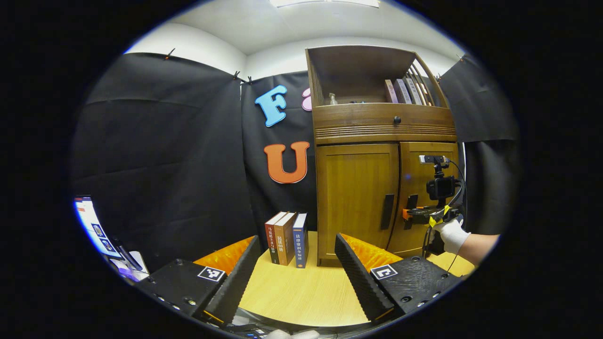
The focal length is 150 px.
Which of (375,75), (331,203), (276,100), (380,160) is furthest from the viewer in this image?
(276,100)

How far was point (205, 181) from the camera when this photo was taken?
0.714m

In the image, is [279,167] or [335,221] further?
[279,167]

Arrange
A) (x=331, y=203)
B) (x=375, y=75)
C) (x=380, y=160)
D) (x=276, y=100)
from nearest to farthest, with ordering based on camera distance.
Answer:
1. (x=380, y=160)
2. (x=331, y=203)
3. (x=375, y=75)
4. (x=276, y=100)

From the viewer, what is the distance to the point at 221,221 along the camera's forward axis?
0.779 metres

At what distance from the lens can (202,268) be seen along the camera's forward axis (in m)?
0.064

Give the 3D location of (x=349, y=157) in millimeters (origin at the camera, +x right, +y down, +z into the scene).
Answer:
(157, -50, 447)

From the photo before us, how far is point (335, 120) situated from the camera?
1.463 feet

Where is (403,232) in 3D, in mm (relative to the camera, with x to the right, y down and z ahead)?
(394, 262, 426)

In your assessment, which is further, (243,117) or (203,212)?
(243,117)

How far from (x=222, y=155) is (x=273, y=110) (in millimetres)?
484

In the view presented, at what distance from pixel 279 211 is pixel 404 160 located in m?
0.864

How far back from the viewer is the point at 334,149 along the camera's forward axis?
456 mm

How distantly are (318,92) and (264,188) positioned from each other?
773 millimetres

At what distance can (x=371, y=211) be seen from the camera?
1.464ft

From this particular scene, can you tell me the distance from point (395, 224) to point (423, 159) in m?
0.273

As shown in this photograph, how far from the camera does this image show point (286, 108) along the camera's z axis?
36.97 inches

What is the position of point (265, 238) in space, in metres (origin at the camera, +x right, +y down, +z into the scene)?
(-0.268, 0.596, 1.068)

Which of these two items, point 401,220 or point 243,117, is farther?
point 243,117

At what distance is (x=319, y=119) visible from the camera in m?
0.459

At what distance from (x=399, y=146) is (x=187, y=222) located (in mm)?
1002

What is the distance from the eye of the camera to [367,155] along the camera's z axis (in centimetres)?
43.0

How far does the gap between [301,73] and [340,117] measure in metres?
0.776
